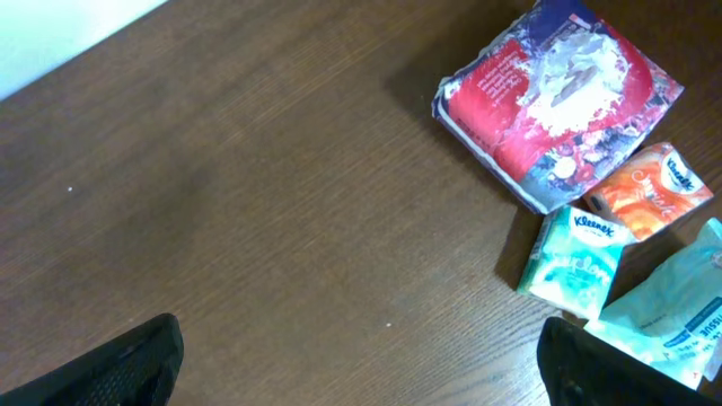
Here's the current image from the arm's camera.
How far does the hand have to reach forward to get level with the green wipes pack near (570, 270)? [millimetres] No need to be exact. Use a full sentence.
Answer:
Projected onto the approach axis, the distance from the fingertips to the green wipes pack near (570, 270) comes to 148 millimeters.
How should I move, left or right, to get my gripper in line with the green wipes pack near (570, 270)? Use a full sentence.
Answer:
The side of the gripper that the green wipes pack near (570, 270) is on is the right.
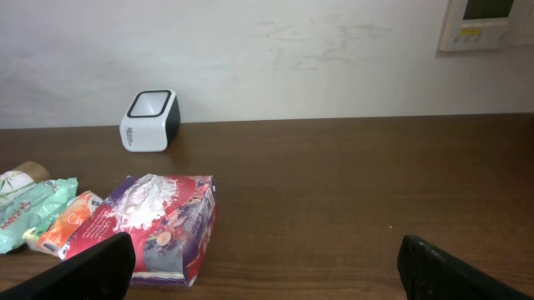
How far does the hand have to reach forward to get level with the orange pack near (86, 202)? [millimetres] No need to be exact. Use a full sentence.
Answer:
Projected onto the approach axis, the distance from the fingertips to the orange pack near (86, 202) comes to 187 millimeters.
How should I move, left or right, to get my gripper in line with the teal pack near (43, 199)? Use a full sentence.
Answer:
The side of the gripper that the teal pack near (43, 199) is on is the left.
